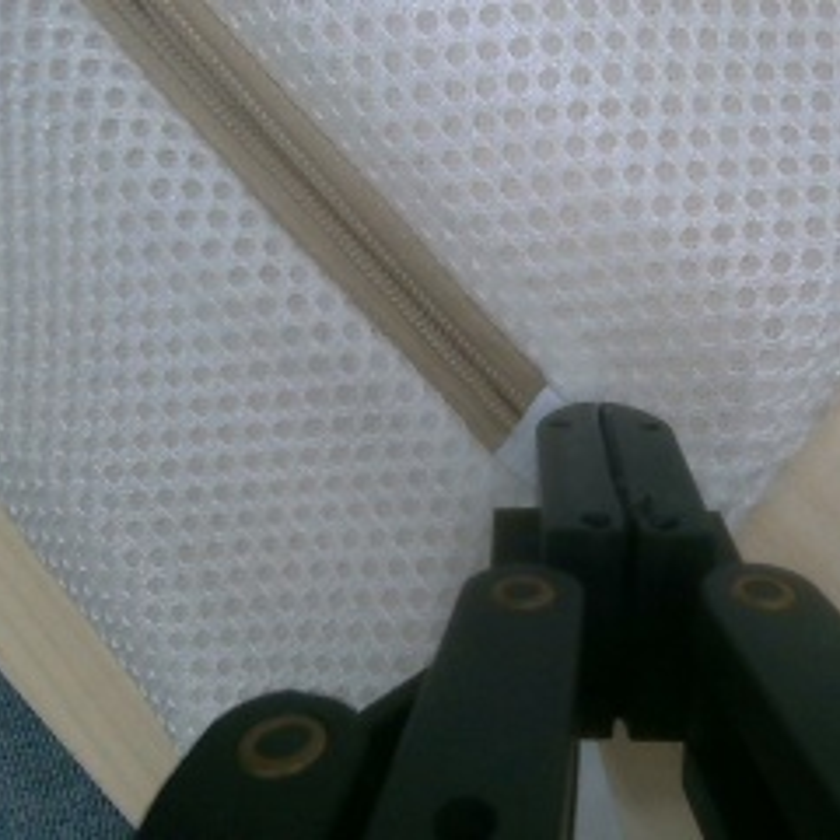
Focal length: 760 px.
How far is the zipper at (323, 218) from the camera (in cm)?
11.3
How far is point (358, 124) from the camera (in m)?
0.110
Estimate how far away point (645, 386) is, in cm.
10.8
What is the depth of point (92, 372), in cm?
11.5
